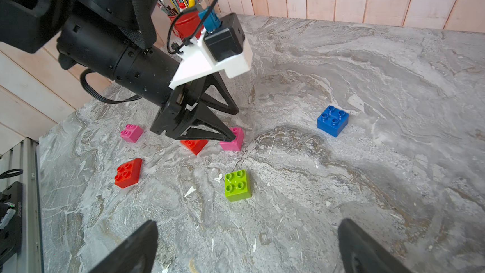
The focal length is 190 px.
From the fingertips, the distance to the red brick seen at (193, 146) comes to 25.8 cm.
